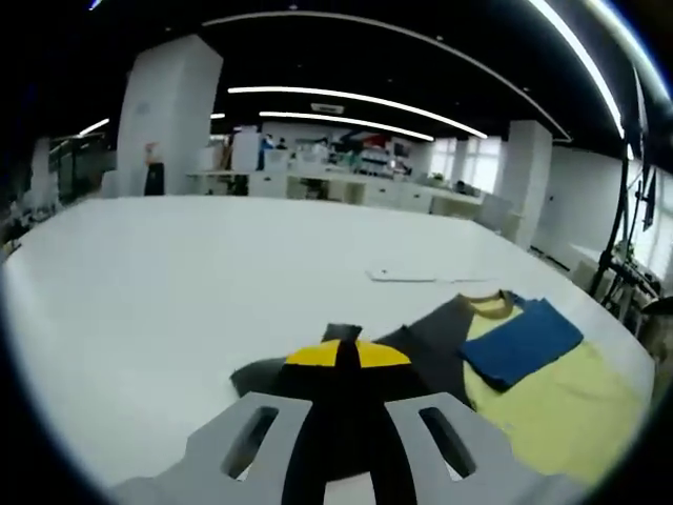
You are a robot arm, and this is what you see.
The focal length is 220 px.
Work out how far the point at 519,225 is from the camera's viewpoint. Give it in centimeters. 320.3 centimeters.
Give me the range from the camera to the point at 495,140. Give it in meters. 3.958 meters.
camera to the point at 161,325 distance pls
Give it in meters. 0.185 meters.
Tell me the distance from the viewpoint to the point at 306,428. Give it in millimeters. 48 millimeters.
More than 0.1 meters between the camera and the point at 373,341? Yes.
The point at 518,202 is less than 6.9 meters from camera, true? Yes.
